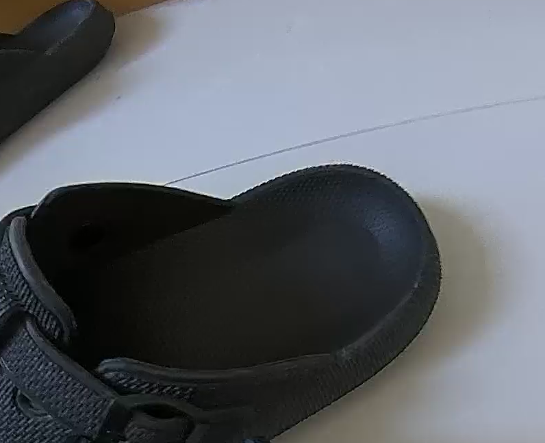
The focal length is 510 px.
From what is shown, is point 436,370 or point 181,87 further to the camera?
point 181,87

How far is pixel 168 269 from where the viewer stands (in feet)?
0.576

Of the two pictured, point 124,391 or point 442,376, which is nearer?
point 124,391

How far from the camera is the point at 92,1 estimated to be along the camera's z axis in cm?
36.9

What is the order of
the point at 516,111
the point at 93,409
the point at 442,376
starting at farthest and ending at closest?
the point at 516,111 → the point at 442,376 → the point at 93,409

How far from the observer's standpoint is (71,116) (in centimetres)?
35.1

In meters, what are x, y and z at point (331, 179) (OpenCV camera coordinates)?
(0.022, -0.016, 0.189)

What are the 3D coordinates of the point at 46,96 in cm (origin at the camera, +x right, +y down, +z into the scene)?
(-16.5, -10.2, 35.2)

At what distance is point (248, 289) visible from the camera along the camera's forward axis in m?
0.177

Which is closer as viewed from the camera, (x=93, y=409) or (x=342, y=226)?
(x=93, y=409)

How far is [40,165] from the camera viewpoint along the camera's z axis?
1.069ft

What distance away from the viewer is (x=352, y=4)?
0.382m

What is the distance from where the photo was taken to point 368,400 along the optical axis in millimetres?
207

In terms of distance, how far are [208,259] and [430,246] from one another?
7.9 centimetres

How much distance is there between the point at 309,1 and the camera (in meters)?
0.392

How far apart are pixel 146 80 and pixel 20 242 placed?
0.840 feet

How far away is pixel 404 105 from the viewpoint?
307 millimetres

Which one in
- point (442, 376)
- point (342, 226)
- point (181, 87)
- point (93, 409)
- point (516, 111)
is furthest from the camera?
point (181, 87)

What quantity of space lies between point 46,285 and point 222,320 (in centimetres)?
6.7

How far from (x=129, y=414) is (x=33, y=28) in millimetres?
374

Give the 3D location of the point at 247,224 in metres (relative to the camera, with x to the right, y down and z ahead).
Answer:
(-0.009, 0.001, 0.188)

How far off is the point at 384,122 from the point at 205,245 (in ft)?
0.541

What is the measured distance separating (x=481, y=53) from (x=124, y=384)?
33.1 centimetres
